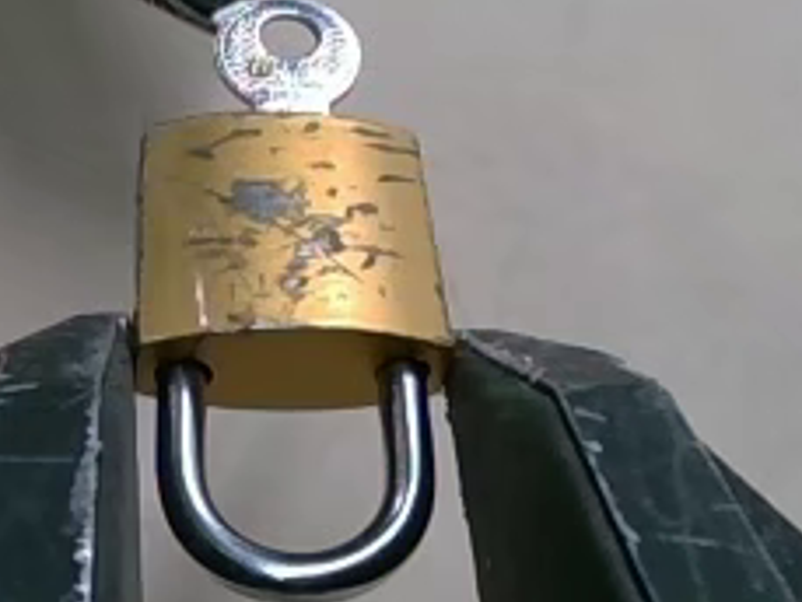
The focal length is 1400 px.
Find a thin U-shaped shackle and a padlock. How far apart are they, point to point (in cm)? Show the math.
Thin U-shaped shackle: at (285, 579), depth ≈ 9.7 cm
Padlock: at (292, 274), depth ≈ 10.3 cm
Gap across the image ≈ 2.1 cm
Depth gap = 10.3 - 9.7 = 0.6 cm
Distance = √(gap across the image² + depth gap²) = √(2.1² + 0.6²) = 2.2 cm
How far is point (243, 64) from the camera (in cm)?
12.2
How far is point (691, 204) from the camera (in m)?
0.24
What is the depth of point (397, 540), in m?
0.10
